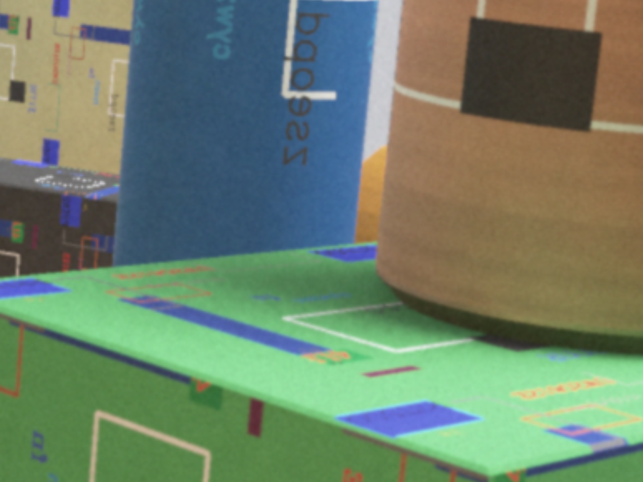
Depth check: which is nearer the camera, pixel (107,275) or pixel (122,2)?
pixel (107,275)

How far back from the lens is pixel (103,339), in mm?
327mm

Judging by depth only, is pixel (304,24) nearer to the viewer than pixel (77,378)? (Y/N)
N

